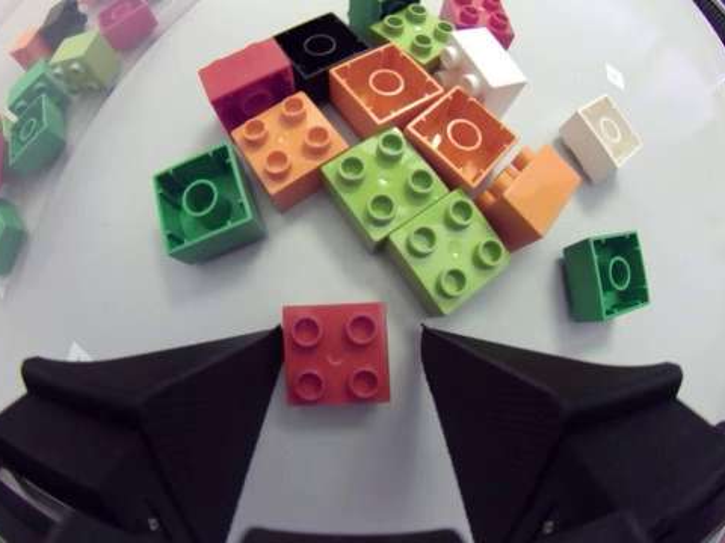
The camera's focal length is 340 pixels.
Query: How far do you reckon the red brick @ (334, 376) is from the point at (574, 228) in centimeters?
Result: 12 cm
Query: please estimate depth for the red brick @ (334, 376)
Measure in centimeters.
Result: 10 cm
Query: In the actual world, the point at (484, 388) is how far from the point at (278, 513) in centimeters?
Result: 10 cm
